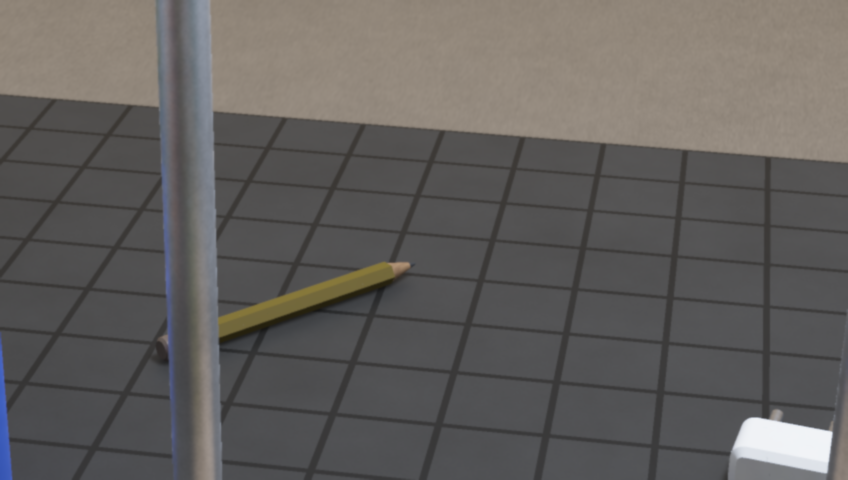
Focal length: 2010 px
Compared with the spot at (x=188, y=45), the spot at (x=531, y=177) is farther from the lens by 0.35 m.
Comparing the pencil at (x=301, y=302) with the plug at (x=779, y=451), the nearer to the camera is the plug.
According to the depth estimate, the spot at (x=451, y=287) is 0.75 m from the camera.
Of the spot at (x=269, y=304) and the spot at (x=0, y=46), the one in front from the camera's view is the spot at (x=269, y=304).
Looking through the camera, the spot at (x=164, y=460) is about 0.63 m away.
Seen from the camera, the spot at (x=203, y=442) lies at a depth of 0.53 m.
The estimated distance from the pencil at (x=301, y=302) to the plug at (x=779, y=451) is 0.19 m.
